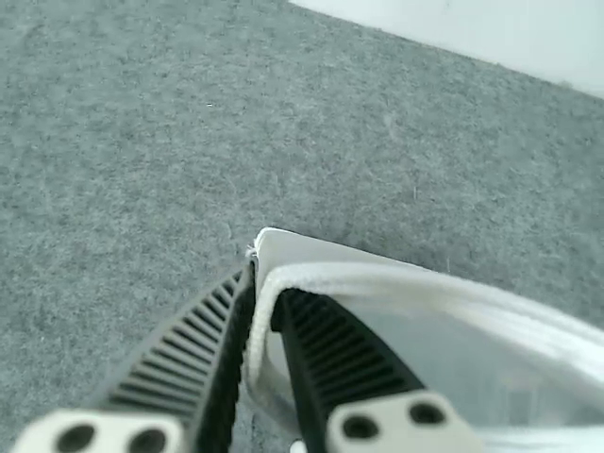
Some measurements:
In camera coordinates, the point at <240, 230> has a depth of 29.8 centimetres.
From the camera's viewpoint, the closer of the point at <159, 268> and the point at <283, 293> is the point at <283, 293>.
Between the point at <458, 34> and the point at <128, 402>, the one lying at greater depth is the point at <458, 34>.
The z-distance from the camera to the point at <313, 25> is 38.4 centimetres.
